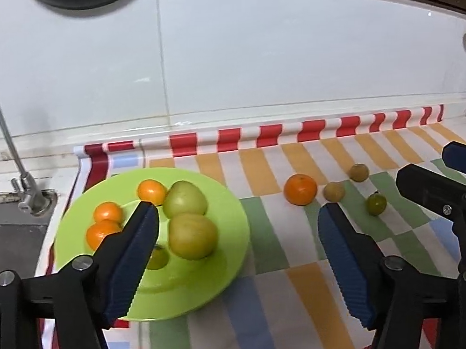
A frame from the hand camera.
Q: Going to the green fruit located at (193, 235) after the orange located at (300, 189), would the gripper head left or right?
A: left
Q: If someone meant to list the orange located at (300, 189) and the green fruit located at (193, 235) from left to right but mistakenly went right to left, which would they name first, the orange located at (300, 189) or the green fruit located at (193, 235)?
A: the orange
